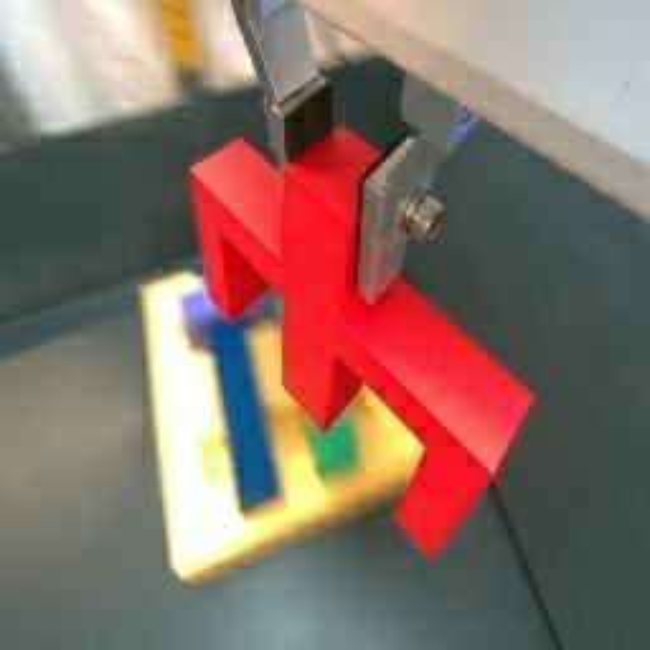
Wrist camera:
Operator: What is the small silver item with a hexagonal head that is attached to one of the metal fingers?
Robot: A bolt
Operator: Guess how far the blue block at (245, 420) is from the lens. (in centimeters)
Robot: 34.7 cm.
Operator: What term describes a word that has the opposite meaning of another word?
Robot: An antonym
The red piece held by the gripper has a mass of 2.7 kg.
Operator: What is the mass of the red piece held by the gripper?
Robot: 2.7 kg
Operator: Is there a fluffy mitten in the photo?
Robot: No, there is no fluffy mitten in the photo.
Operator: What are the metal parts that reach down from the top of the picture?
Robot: Gripper fingers
